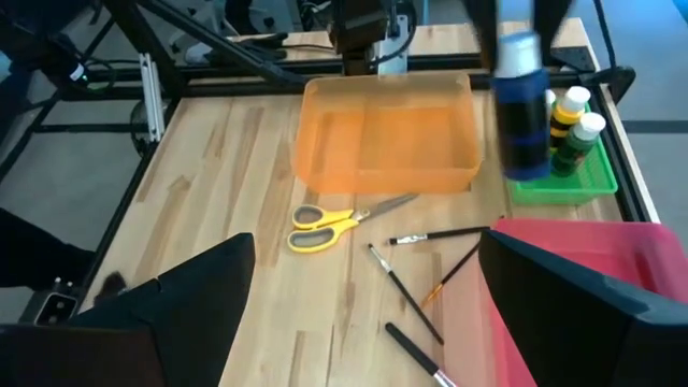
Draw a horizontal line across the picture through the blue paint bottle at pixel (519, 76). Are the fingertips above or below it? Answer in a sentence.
The fingertips appear below the blue paint bottle at pixel (519, 76) in the picture.
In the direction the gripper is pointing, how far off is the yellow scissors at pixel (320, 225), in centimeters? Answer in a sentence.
Measured along the approach axis, the fingertips are short of the yellow scissors at pixel (320, 225) by 35 centimeters.
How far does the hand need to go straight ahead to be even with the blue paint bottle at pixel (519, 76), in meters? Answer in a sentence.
Looking down the gripper's axis, the fingertips are behind the blue paint bottle at pixel (519, 76) by 0.14 meters.
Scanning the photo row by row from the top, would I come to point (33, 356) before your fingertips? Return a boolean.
False.
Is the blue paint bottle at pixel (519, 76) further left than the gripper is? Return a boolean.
false
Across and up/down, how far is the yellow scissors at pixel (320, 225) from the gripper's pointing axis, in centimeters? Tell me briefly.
Move 4 centimeters to the left and 17 centimeters down.
